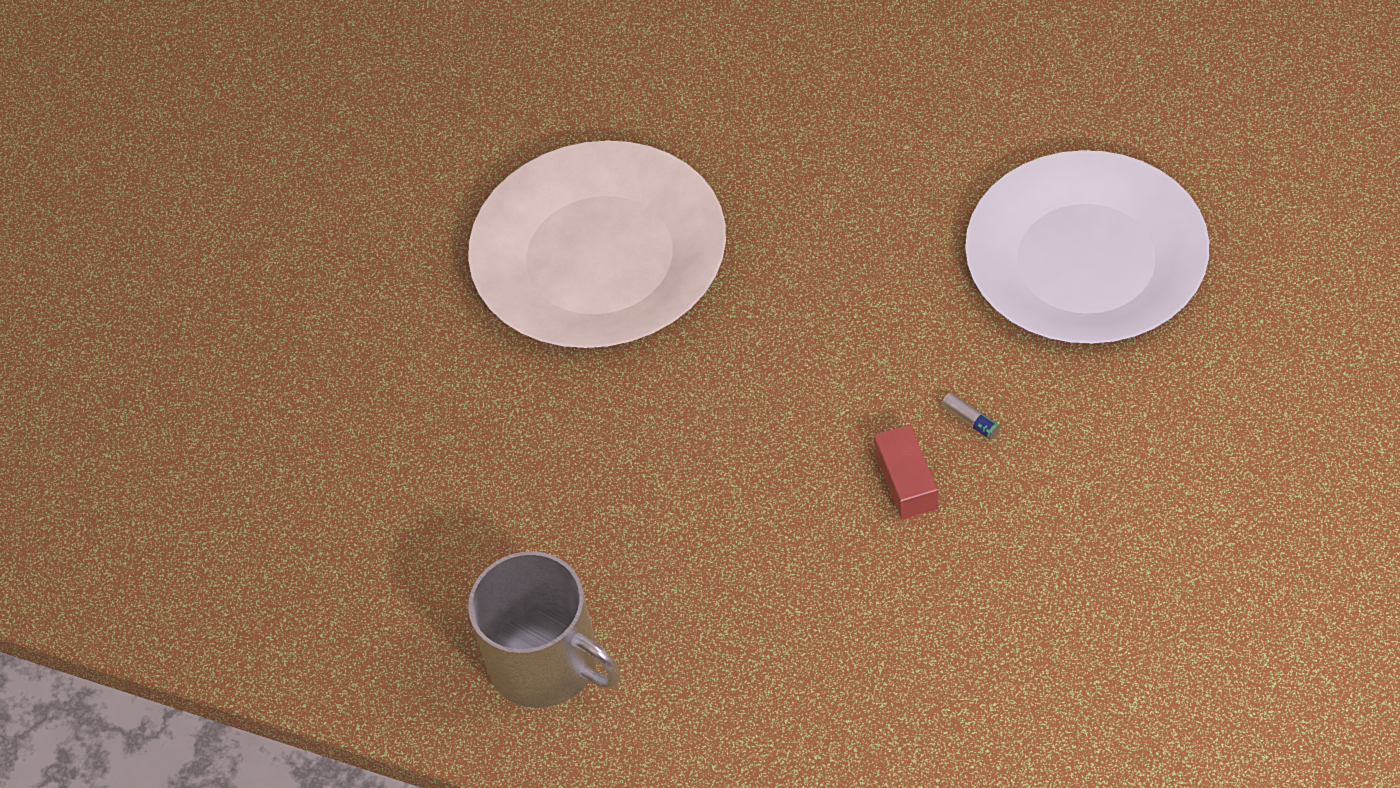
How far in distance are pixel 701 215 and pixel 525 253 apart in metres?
0.15

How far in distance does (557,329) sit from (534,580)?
0.861ft

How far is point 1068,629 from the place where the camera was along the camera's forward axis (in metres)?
2.04

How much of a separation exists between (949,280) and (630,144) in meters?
0.31

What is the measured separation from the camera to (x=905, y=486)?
2.09m

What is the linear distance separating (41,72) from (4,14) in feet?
0.29

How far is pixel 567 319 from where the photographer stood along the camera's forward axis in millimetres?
2232

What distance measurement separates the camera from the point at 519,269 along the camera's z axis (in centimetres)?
226.8

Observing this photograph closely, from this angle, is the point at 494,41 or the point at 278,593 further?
the point at 494,41

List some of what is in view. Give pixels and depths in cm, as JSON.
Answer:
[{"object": "box", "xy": [906, 471], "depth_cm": 209.4}, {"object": "plate", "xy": [1087, 246], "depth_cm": 223.1}]

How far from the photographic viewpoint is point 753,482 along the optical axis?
2.13 m

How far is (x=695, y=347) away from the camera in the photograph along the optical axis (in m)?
2.21

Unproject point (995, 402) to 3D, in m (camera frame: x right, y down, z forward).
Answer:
(0.238, 0.007, 2.157)

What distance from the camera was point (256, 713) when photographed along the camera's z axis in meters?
2.06

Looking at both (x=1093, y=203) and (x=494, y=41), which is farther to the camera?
(x=494, y=41)

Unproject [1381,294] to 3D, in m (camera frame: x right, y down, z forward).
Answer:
(0.556, -0.081, 2.182)

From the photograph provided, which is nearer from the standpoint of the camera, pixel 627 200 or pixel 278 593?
pixel 278 593

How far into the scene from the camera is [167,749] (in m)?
2.98
